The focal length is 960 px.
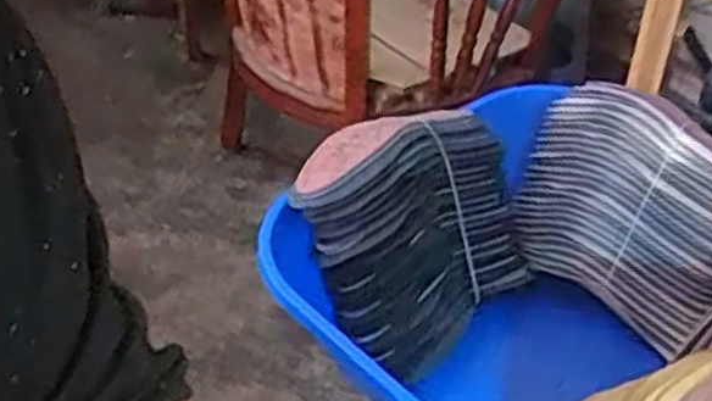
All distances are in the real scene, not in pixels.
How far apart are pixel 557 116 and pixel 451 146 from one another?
0.146 m

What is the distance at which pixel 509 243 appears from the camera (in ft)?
3.394

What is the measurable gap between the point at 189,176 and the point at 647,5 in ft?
3.507

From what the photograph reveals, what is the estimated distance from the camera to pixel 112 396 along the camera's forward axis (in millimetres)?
336

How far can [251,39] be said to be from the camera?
6.170 feet

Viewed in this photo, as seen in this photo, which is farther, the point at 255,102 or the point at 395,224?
the point at 255,102

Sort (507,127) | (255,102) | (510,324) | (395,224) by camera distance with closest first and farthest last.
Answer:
(395,224) < (510,324) < (507,127) < (255,102)

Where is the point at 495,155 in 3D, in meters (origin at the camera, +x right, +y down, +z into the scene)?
(0.153, -0.049, 1.046)

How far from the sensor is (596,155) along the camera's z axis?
99.2cm

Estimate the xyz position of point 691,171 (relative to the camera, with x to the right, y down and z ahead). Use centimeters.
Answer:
(33.3, -2.9, 93.5)

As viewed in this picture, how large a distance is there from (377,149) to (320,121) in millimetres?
994

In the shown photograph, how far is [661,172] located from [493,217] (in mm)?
180

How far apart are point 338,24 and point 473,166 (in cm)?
71.2

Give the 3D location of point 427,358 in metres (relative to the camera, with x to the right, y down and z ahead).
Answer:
(0.071, 0.157, 0.943)

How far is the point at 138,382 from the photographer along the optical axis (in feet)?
1.123

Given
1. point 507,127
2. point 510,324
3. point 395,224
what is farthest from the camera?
point 507,127

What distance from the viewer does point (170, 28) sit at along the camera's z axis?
253.5cm

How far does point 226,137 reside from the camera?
2.299 meters

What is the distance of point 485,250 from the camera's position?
1002 millimetres

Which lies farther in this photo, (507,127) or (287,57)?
(287,57)

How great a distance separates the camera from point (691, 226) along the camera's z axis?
0.945 metres

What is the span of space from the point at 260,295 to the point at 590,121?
3.541ft

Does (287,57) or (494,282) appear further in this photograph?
(287,57)
